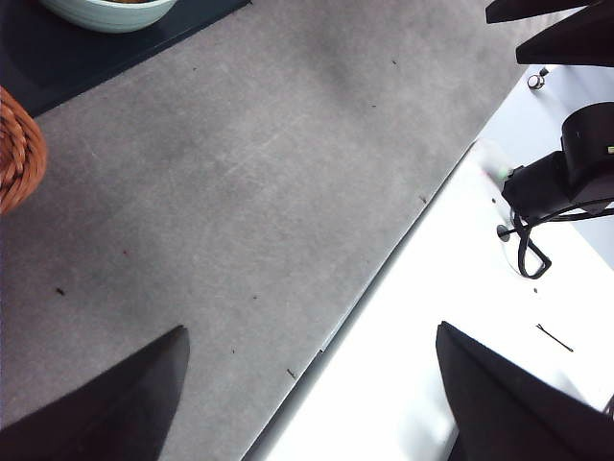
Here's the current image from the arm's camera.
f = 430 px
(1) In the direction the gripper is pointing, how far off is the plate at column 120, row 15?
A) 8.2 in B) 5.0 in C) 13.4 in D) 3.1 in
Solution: A
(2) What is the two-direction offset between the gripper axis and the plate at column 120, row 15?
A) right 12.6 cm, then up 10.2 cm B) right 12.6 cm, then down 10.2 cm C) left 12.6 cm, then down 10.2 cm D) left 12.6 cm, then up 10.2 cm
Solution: D
